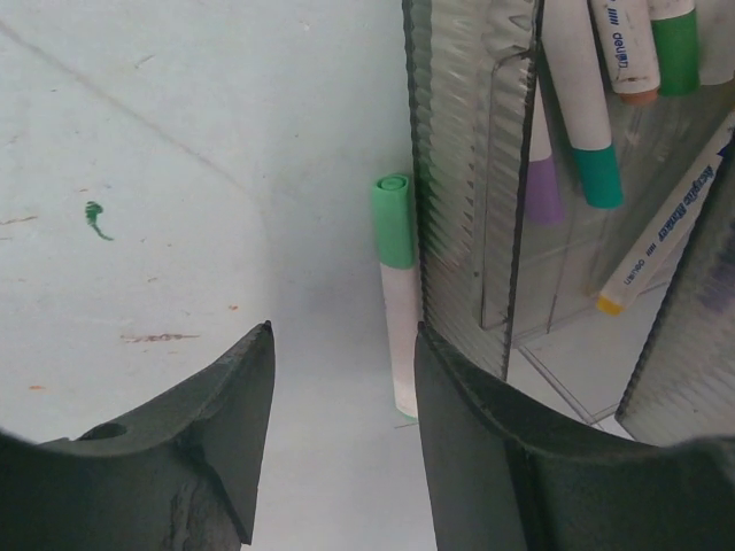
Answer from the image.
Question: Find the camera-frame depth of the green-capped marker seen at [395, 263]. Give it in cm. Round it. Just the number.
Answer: 17

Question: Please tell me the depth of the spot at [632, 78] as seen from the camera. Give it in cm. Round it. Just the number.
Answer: 15

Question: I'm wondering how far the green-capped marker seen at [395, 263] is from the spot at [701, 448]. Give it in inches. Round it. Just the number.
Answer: 5

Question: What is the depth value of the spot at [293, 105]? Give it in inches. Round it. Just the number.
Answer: 5

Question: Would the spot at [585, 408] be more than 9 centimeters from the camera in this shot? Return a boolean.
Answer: true

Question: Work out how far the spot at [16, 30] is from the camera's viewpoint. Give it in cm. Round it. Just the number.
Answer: 10

